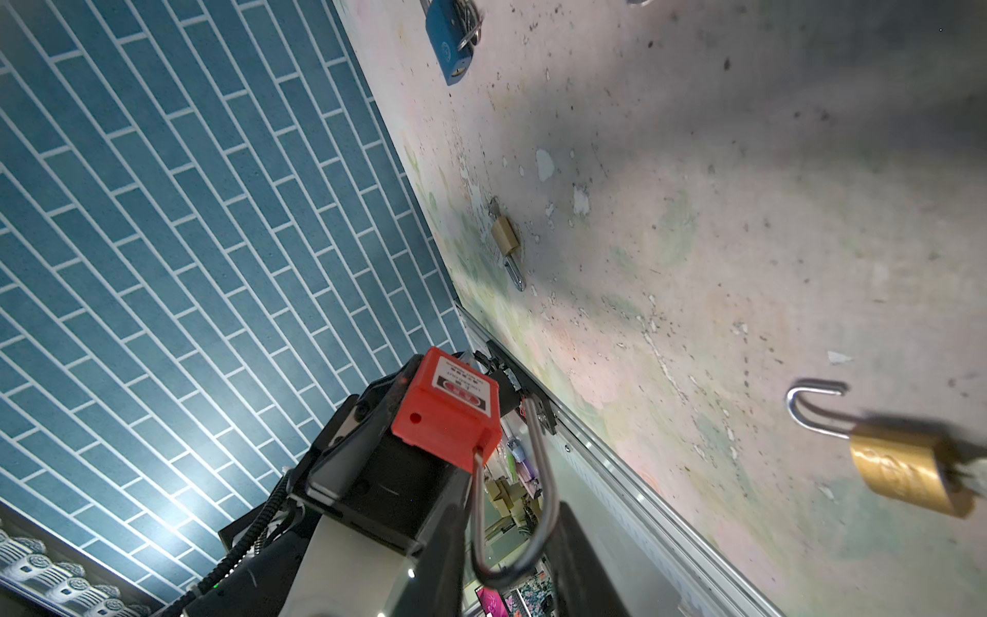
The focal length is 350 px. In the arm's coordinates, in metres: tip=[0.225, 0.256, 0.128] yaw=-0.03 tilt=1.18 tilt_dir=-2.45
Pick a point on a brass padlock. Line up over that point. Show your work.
Brass padlock: at (902, 461)
Where the gripper would land: (792, 325)
Offset right in the image ≈ 0.044 m
Offset up in the image ≈ 0.002 m
Image right, in the arm's axes = (cos(yaw), sin(yaw)) = (cos(-0.03), sin(-0.03)) = (1.000, -0.030)
Image up, in the arm's axes = (-sin(yaw), cos(yaw)) = (0.030, 1.000)
Move = offset right · image right + offset up · image up = 0.044 · (1.000, -0.030) + 0.002 · (0.030, 1.000) = (0.044, 0.001) m
New position = tip + move = (0.225, 0.256) + (0.044, 0.001) = (0.269, 0.257) m
Length of the move = √(0.044² + 0.001²) = 0.044 m
Lined up before moving (within 0.02 m)? 0.044 ≥ 0.02, so no
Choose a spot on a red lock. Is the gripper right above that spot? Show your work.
Red lock: at (447, 420)
Where the gripper would land: (792, 325)
Offset right in the image ≈ -0.036 m
Offset up in the image ≈ -0.028 m
Image right, in the arm's axes = (cos(yaw), sin(yaw)) = (cos(-0.03), sin(-0.03)) = (1.000, -0.030)
Image up, in the arm's axes = (-sin(yaw), cos(yaw)) = (0.030, 1.000)
Move = offset right · image right + offset up · image up = -0.036 · (1.000, -0.030) + (-0.028) · (0.030, 1.000) = (-0.037, -0.027) m
New position = tip + move = (0.225, 0.256) + (-0.037, -0.027) = (0.188, 0.229) m
Length of the move = √((-0.037)² + (-0.027)²) = 0.046 m
Lined up (within 0.02 m)? 0.046 ≥ 0.02, so no
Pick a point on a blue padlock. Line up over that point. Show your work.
Blue padlock: at (454, 20)
Where the gripper would land: (792, 325)
Offset right in the image ≈ -0.237 m
Offset up in the image ≈ -0.010 m (measured parallel to the ground, though from here the point appears above the landing spot)
Image right, in the arm's axes = (cos(yaw), sin(yaw)) = (cos(-0.03), sin(-0.03)) = (1.000, -0.030)
Image up, in the arm's axes = (-sin(yaw), cos(yaw)) = (0.030, 1.000)
Move = offset right · image right + offset up · image up = -0.237 · (1.000, -0.030) + (-0.010) · (0.030, 1.000) = (-0.237, -0.003) m
New position = tip + move = (0.225, 0.256) + (-0.237, -0.003) = (-0.012, 0.253) m
Length of the move = √((-0.237)² + (-0.003)²) = 0.237 m
Lined up before moving (within 0.02 m)? 0.237 ≥ 0.02, so no
